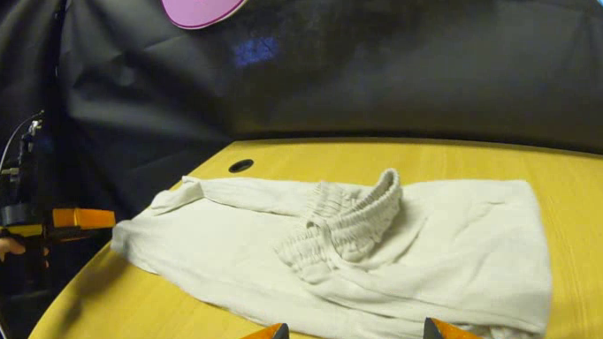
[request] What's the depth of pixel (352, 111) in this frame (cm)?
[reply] 52.5 centimeters
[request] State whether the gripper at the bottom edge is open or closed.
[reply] It is open.
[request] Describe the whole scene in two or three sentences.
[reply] A cream-coloured garment with a bunched elastic band is spread across a yellow wooden table with a dark round hole in its top. Orange gripper tips show at the bottom edge, and another orange-tipped gripper is at the left by the end of the cloth. Black sheeting hangs behind the table, with part of a pink rounded shape at the top.
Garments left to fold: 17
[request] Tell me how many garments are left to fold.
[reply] 17 garments
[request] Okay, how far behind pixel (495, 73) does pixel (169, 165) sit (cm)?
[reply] 35.5 centimeters
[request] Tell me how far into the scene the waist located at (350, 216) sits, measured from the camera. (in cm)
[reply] 25.1 centimeters
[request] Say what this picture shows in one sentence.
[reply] A pale pair of pants or similar garment with a gathered elastic band lies on a yellow wooden table in front of a black backdrop.
